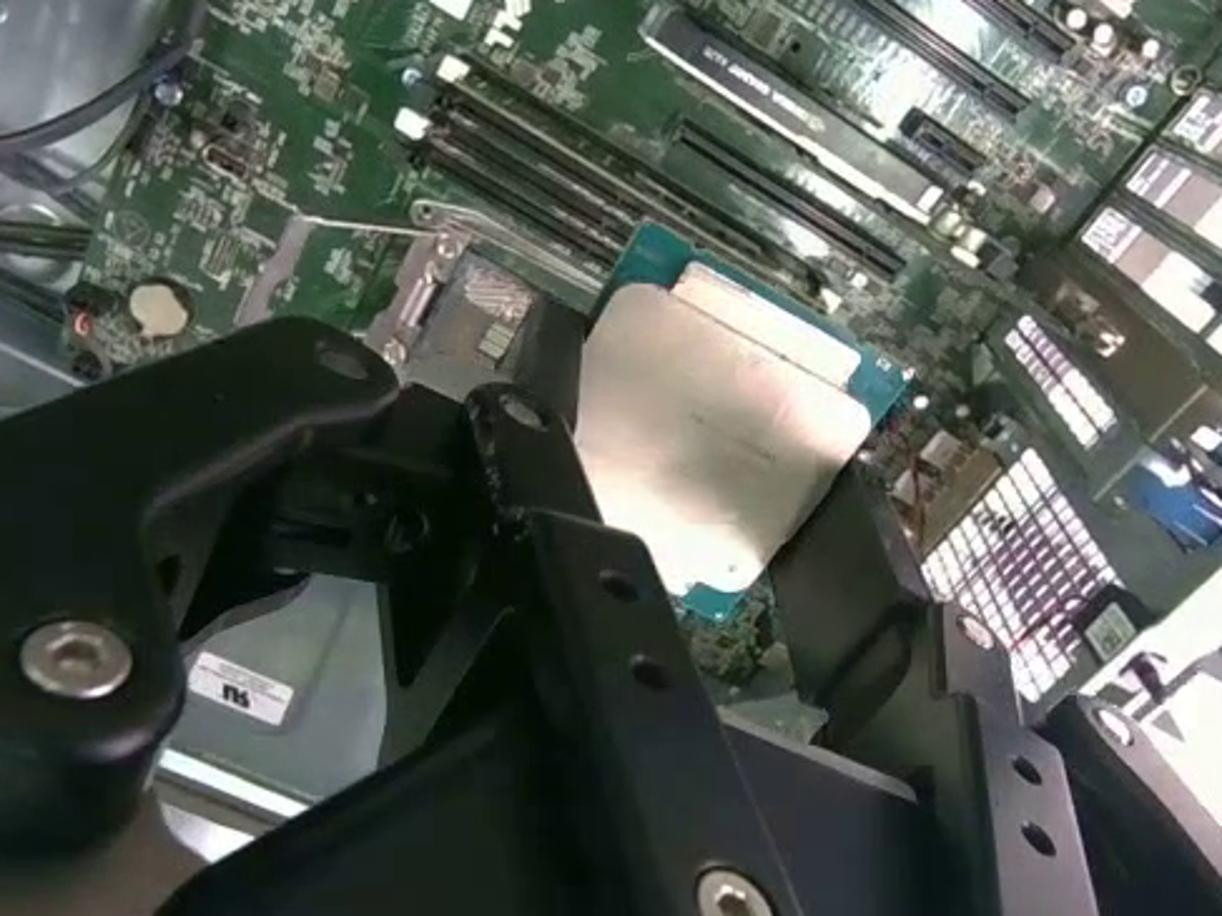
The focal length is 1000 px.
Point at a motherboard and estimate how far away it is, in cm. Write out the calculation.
Position in the image: (871, 89)
Edges: (134, 138), (1147, 138)
Span in pixels = 1147 - 134 = 1013 px
True span ≈ 33.2 cm
Distance = focal length · true span / span in pixels = 1000 · 33.2 / 1013 = 32.8 cm
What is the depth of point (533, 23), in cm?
30.6
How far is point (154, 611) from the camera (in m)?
0.066
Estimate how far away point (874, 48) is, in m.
0.307
